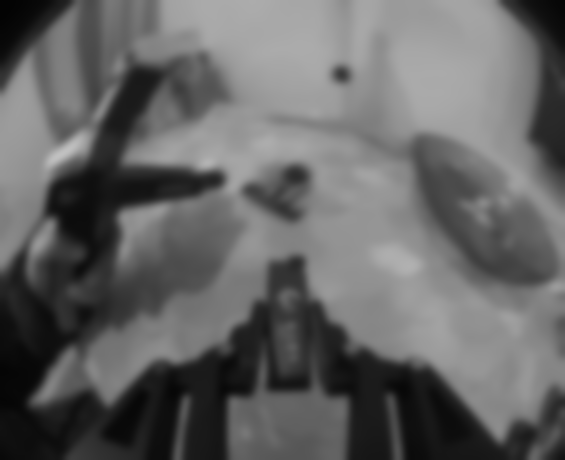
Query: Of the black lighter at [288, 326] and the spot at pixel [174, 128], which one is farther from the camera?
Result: spot at pixel [174, 128]
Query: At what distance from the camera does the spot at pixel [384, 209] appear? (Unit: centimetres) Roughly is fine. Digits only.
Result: 23
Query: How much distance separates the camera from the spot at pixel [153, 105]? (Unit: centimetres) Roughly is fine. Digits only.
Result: 42
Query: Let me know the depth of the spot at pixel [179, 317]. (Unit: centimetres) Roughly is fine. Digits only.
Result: 15
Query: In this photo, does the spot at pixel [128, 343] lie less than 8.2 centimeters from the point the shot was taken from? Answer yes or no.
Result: No.
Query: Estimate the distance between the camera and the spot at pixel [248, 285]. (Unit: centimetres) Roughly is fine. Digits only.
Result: 17
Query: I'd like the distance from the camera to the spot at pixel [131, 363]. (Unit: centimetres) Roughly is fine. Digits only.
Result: 12
